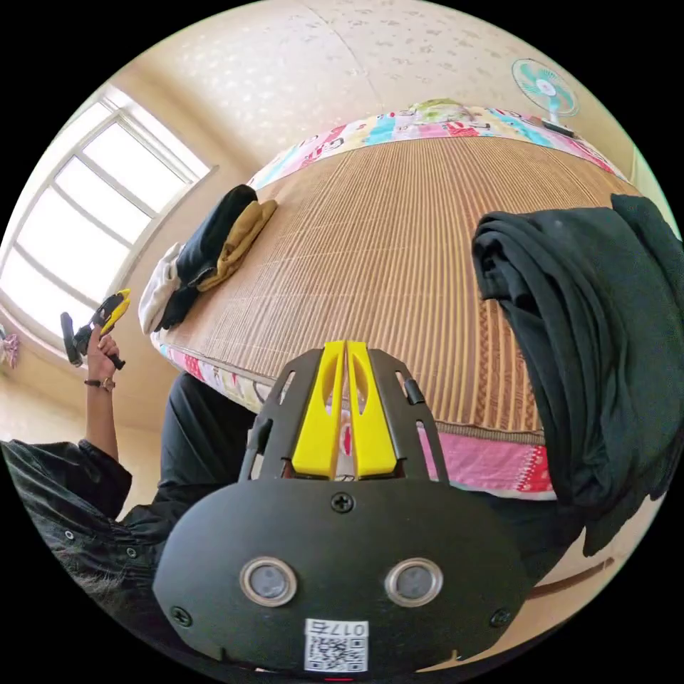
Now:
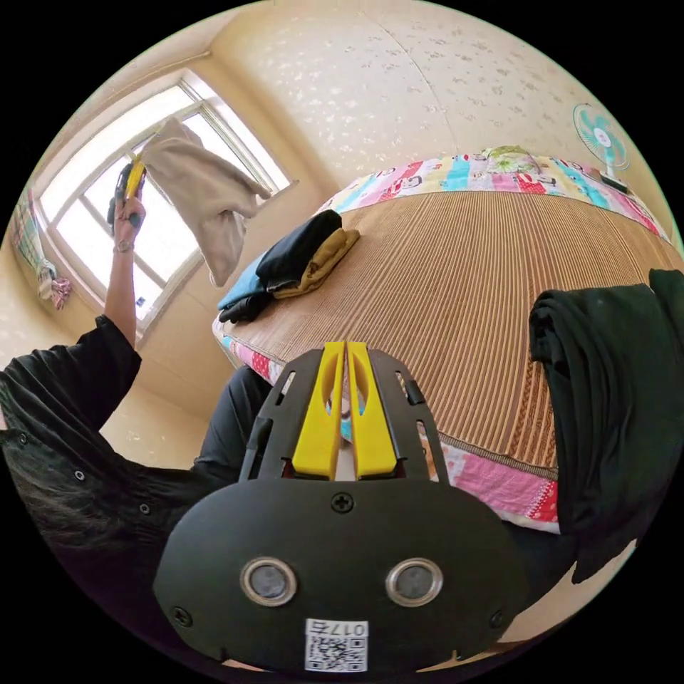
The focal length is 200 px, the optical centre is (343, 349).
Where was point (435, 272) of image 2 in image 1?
[356, 224]
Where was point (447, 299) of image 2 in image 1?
[371, 250]
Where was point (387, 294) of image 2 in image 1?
[304, 259]
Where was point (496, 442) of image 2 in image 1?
[456, 410]
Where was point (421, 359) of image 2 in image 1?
[347, 320]
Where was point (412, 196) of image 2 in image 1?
[332, 156]
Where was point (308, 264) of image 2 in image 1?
[223, 247]
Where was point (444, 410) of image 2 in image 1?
hidden
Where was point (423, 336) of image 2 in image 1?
[346, 296]
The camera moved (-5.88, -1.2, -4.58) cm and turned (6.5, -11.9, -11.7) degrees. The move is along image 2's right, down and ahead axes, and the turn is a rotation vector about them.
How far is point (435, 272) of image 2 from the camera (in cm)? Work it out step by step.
Same point in image 1: (356, 224)
Lens distortion: too large to triangulate
Estimated depth: about 36.9 cm
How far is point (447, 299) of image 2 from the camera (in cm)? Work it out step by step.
Same point in image 1: (371, 250)
Lens distortion: too large to triangulate
Estimated depth: about 32.1 cm
